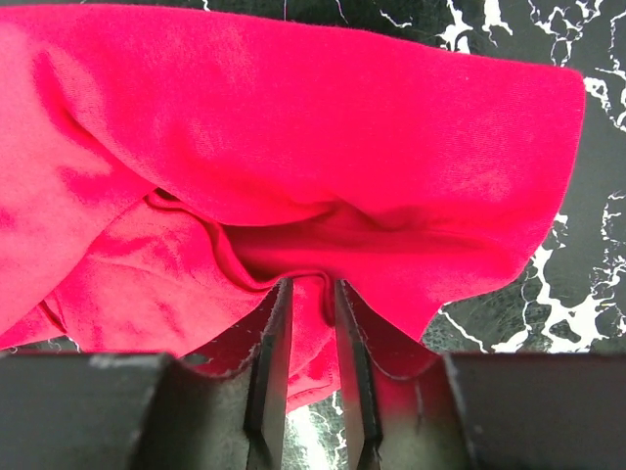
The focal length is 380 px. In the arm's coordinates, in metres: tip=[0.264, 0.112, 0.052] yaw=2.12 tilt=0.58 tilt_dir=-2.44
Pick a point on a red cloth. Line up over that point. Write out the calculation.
Red cloth: at (396, 166)
Spot straight below the gripper: (317, 269)
Gap right in the picture: about 0.031 m
Gap up in the picture: about 0.045 m
Picture right, in the arm's axes = (cos(yaw), sin(yaw)) = (cos(2.12), sin(2.12)) = (-0.522, 0.853)
Picture up, in the arm's axes = (-sin(yaw), cos(yaw)) = (-0.853, -0.522)
Move = gap right * picture right + gap up * picture up = 0.031 * (-0.522, 0.853) + 0.045 * (-0.853, -0.522) = (-0.055, 0.003) m
Goal = tip + move = (0.264, 0.112) + (-0.055, 0.003) = (0.209, 0.115) m
Length of the move = sqrt((-0.055)^2 + 0.003^2) = 0.055 m
Lined up already (within 0.02 m)? 0.055 >= 0.02, so no
